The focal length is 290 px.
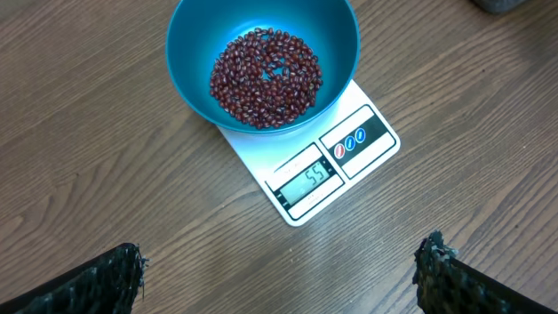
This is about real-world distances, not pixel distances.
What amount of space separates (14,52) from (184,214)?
31.7 cm

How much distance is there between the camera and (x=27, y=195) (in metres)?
0.333

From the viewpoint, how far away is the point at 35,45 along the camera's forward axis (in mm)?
377

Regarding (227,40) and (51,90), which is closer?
(227,40)

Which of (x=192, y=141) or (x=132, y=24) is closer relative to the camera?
(x=192, y=141)

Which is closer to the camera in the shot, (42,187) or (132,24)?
(42,187)

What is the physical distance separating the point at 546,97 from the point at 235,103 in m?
0.359

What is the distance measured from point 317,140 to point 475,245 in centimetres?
20.2

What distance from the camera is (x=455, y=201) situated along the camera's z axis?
0.312 meters

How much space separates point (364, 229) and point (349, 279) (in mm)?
55

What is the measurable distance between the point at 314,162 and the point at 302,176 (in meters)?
0.020

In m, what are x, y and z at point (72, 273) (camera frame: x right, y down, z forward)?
(-0.051, 0.029, 0.071)

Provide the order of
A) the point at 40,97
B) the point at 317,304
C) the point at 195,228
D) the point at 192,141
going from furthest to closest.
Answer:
the point at 40,97 > the point at 192,141 > the point at 195,228 > the point at 317,304

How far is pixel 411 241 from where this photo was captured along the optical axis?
305 mm

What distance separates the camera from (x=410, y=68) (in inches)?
13.61

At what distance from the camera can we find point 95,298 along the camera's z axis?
74mm

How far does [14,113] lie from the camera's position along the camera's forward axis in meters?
0.357

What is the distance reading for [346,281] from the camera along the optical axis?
300 millimetres

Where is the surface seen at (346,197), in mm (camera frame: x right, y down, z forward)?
(75, 45, 317)

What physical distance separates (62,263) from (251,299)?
0.211 metres

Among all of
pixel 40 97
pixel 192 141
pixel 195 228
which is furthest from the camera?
pixel 40 97

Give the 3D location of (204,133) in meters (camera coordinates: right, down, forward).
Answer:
(-0.087, -0.027, 0.340)

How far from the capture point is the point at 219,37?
0.307 meters
